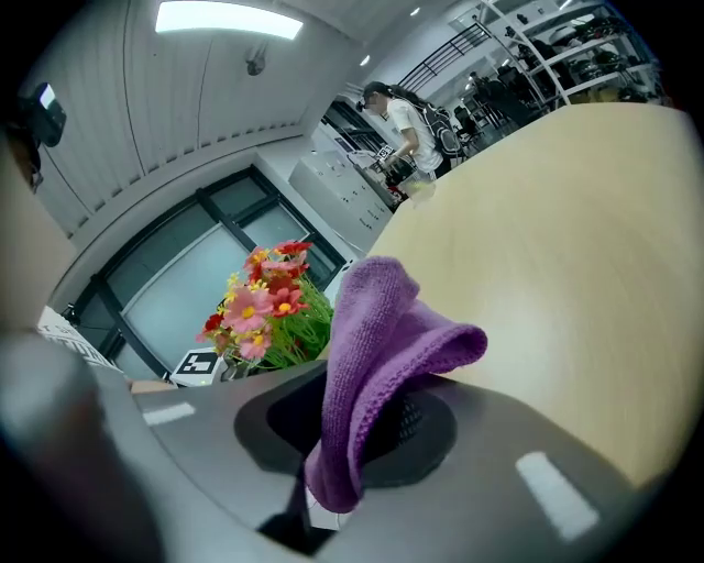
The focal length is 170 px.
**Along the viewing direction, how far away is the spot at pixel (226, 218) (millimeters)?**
1893 mm

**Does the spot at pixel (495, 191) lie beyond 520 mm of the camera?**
nope

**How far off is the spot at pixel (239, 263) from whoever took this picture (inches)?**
77.4 in

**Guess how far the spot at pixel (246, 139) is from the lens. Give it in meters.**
1.915 m

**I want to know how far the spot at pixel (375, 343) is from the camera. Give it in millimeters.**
77 mm

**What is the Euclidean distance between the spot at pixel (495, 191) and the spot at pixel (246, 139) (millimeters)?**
3250 mm

